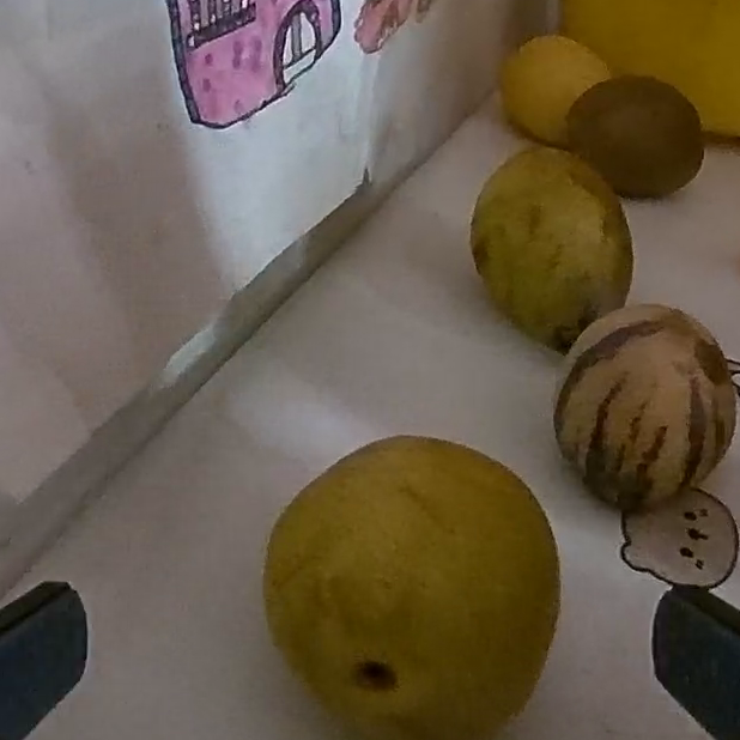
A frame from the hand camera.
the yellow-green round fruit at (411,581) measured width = 5.0 centimetres
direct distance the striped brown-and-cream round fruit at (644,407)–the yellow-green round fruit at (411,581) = 9.5 centimetres
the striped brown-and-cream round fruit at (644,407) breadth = 4.7 centimetres
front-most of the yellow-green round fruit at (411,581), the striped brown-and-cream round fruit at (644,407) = the yellow-green round fruit
